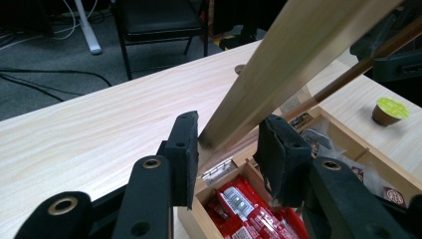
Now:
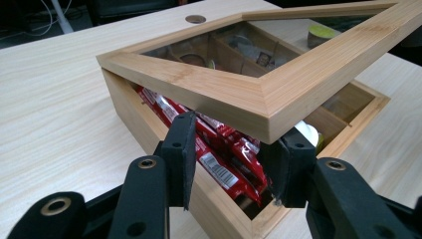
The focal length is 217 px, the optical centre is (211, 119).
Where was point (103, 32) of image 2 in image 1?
[149, 86]
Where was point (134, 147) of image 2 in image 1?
out of view
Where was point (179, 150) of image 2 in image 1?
on the gripper
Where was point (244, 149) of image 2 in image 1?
out of view
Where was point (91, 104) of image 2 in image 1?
hidden
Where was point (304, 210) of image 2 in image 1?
out of view
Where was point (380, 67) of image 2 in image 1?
out of view
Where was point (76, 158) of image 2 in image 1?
out of view
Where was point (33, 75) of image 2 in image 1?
[80, 149]
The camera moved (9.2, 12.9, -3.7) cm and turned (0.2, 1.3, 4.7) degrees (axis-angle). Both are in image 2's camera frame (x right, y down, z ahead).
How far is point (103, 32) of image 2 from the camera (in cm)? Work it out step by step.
Same point in image 1: (149, 86)
Lens distortion: small
Without the rotation = (149, 86) rotated by (-0.2, -1.3, -4.7) degrees = (141, 92)
Disparity in y = 92 - 32 = 60 px
Pixels from centre = 92 - 119 = -27 px
Depth = (focal length × move down - pixels from centre × move ahead) / disparity = (217 × 12.9 - (-27) × (-3.7)) / 60 = (2799.3 - 99.9) / 60 = 2699.4 / 60 = 45.0 cm
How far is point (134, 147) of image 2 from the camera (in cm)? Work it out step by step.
Same point in image 1: out of view, so can't triangulate
Depth ≈ 25.7 cm
